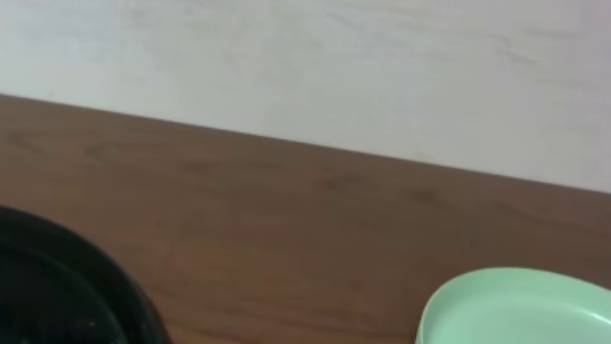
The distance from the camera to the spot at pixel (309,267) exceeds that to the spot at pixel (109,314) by 0.092 m.
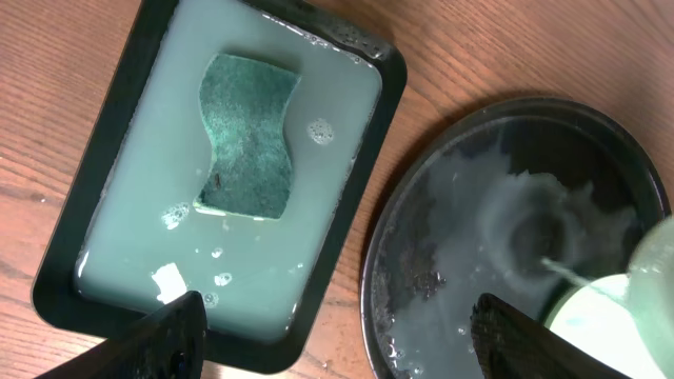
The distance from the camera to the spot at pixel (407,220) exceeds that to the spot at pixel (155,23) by 0.078 m.
